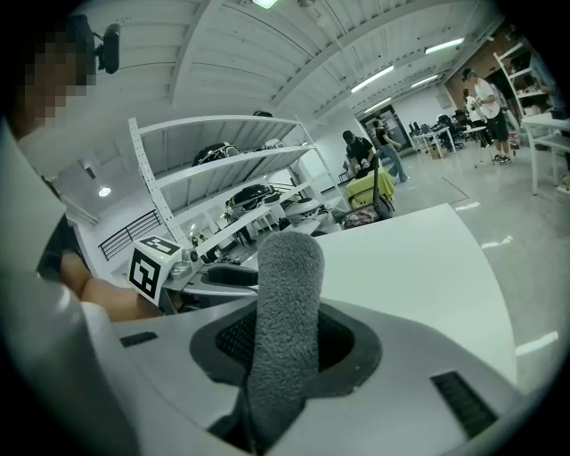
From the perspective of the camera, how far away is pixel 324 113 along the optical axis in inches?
129.26

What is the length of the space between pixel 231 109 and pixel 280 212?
3291 millimetres

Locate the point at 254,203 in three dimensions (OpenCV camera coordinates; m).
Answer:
(-0.274, -0.219, 1.077)

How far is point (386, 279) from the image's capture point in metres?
0.239

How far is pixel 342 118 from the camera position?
12.971ft

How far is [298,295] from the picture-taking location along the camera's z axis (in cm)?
6.7

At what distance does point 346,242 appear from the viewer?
453mm

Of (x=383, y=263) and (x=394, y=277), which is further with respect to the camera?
(x=383, y=263)

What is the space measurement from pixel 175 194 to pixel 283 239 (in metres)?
1.074

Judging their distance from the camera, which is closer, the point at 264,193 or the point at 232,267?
the point at 232,267

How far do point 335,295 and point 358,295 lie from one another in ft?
0.182

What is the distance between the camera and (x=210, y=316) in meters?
0.059

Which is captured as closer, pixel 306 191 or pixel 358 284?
pixel 358 284

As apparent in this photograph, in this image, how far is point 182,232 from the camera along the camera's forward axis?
57.3 cm

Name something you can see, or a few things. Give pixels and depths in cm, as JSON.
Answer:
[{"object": "cloth", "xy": [285, 312], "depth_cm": 6.2}]

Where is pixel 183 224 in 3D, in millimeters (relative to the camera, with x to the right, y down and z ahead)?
(-4730, -239, 5261)

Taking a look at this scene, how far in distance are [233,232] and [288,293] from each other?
766mm

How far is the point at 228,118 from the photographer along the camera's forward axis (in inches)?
35.12
